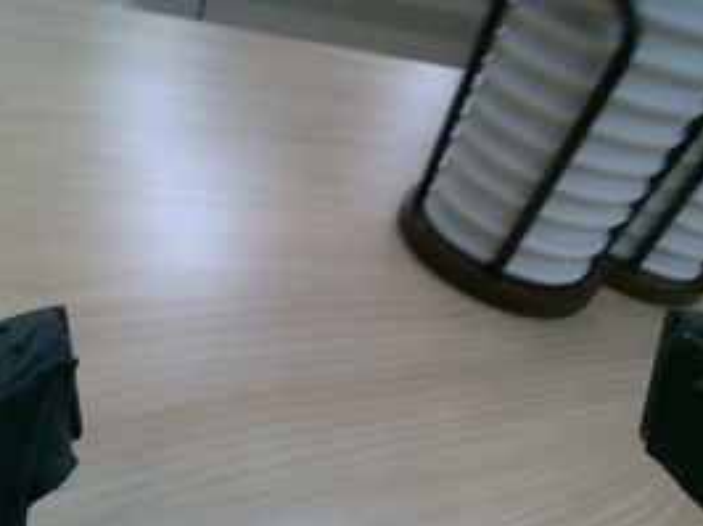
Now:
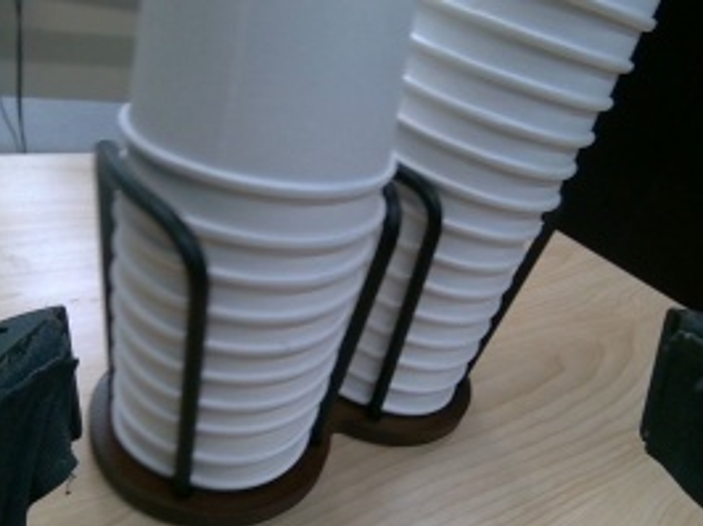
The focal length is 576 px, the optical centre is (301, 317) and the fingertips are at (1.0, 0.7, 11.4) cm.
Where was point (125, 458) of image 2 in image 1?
[444, 244]
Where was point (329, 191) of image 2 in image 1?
out of view
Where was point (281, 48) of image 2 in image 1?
out of view
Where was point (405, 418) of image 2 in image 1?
[657, 279]
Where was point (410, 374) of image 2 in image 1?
[681, 233]
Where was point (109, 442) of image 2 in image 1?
[427, 232]
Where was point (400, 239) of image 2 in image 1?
out of view
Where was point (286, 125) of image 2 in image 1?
out of view
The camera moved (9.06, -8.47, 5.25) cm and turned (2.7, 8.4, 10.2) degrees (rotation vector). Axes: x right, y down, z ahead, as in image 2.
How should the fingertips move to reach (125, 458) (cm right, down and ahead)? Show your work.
Same point in image 1: (444, 244)
Lens distortion: small
Without the rotation = (444, 244) rotated by (-2.7, -8.4, -10.2) degrees = (345, 257)
Disparity in x = 345 - 125 = 220 px
Pixels from centre = 345 - 301 = 44 px
Depth = (focal length * move right - pixels from centre * move ahead) / disparity = (576 * 9.06 - 44 * 5.25) / 220 = (5218.56 - 231) / 220 = 4987.56 / 220 = 22.7 cm
Right of the camera = (x - centre x) * depth / focal length = (125 - 301) * 22.7 / 576 = -6.9 cm
Down from the camera = (y - centre y) * depth / focal length = (458 - 317) * 22.7 / 576 = 5.6 cm
Offset = (right, down, depth) - fingertips = (-6.9, 5.6, 22.7) - (1.0, 0.7, 11.4) = (-7.9, 4.9, 11.3) cm
Would the fingertips close on that exact spot? no
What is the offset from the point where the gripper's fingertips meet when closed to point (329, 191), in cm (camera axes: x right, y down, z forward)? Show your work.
Same point in image 1: out of view, so can't triangulate
Depth: about 15.4 cm
Right of the camera = (x - centre x) * depth / focal length = (329 - 301) * 15.4 / 576 = 0.7 cm
Down from the camera = (y - centre y) * depth / focal length = (191 - 317) * 15.4 / 576 = -3.4 cm
Offset = (right, down, depth) - fingertips = (0.7, -3.4, 15.4) - (1.0, 0.7, 11.4) = (-0.3, -4.1, 4.0) cm
Would the fingertips close on that exact spot? no
